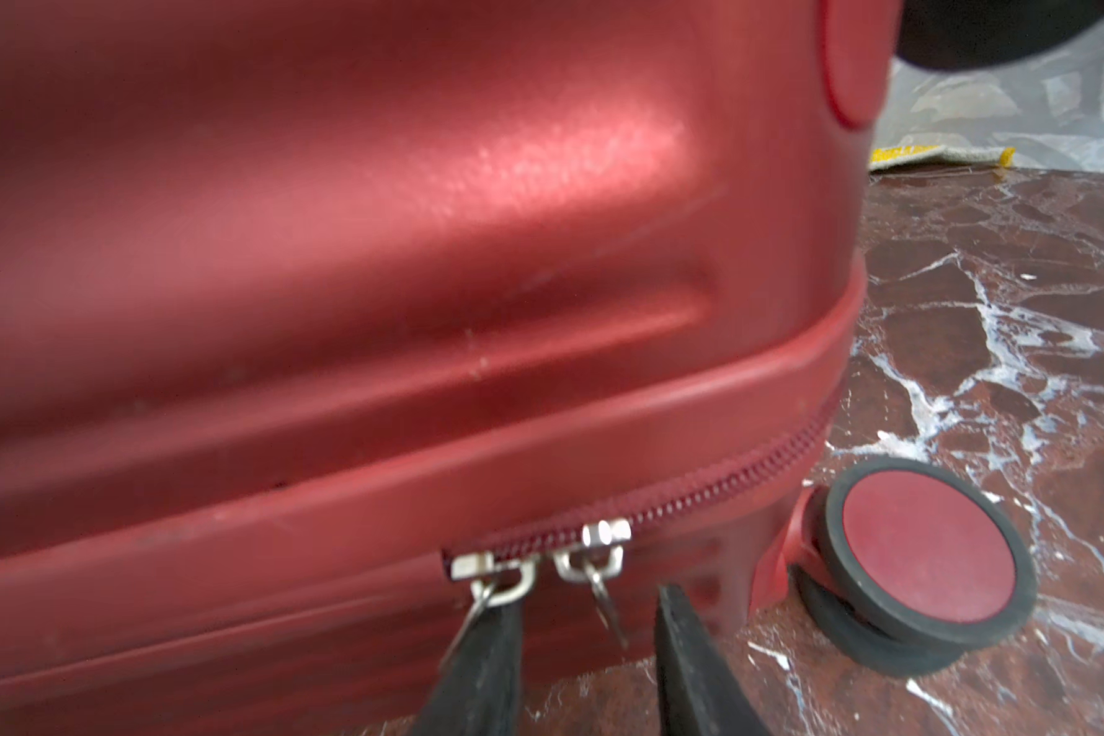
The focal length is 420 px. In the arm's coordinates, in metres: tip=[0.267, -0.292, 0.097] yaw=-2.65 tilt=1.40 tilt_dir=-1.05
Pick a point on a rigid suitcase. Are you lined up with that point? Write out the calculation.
Rigid suitcase: at (381, 259)
Spot straight below the gripper: (588, 606)
Offset right in the image ~ -0.012 m
Offset up in the image ~ 0.005 m
Image right, in the arm's axes = (cos(yaw), sin(yaw)) = (cos(-2.65), sin(-2.65)) = (-0.882, -0.472)
Image up, in the arm's axes = (-sin(yaw), cos(yaw)) = (0.472, -0.882)
Move = offset right * image right + offset up * image up = -0.012 * (-0.882, -0.472) + 0.005 * (0.472, -0.882) = (0.013, 0.001) m
Target = tip + move = (0.267, -0.292) + (0.013, 0.001) = (0.280, -0.291) m
Distance to move = sqrt(0.013**2 + 0.001**2) = 0.013 m
Lined up (within 0.02 m)? 0.013 < 0.02, so yes
